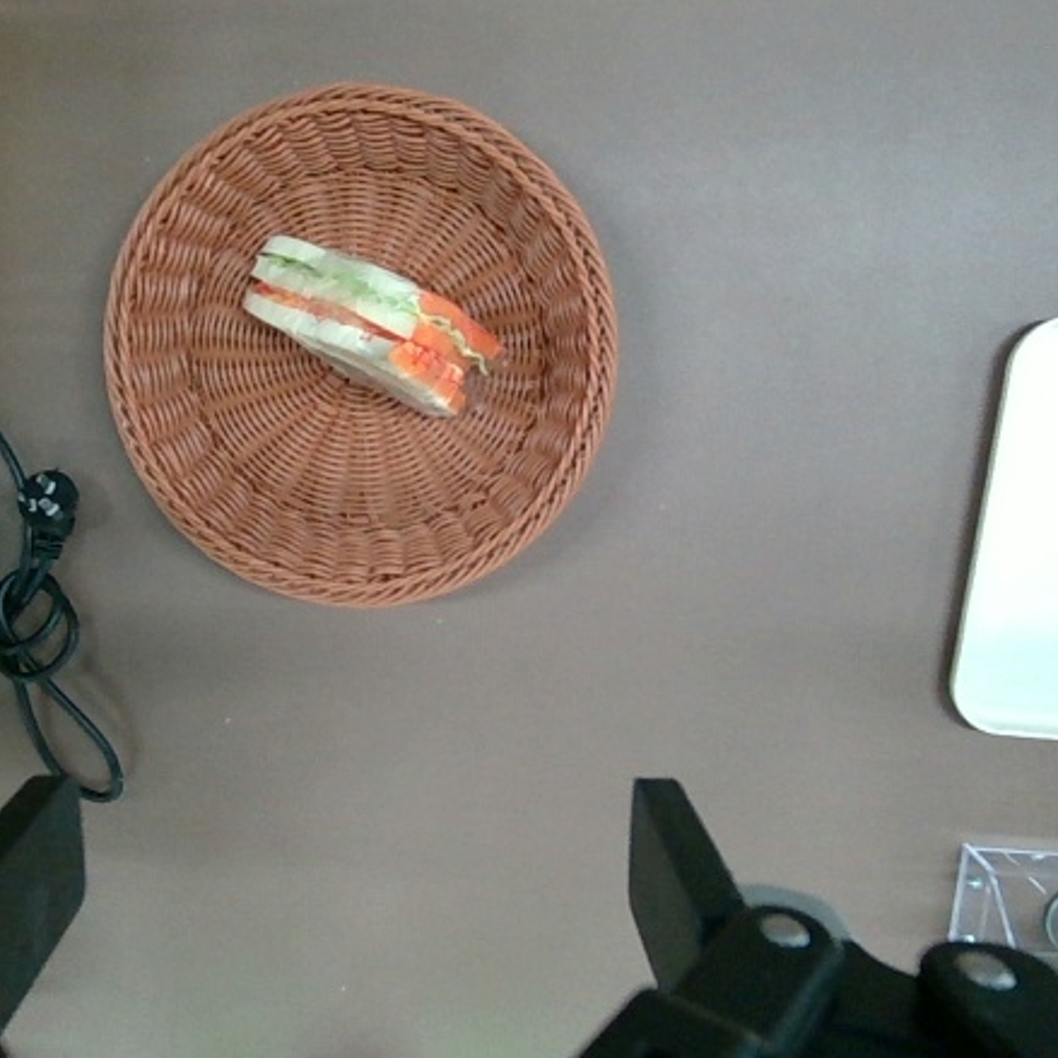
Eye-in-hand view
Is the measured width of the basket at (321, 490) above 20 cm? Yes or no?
yes
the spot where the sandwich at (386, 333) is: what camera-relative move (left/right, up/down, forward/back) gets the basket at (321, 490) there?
right: 4.7 cm, up: 7.6 cm and back: 13.1 cm
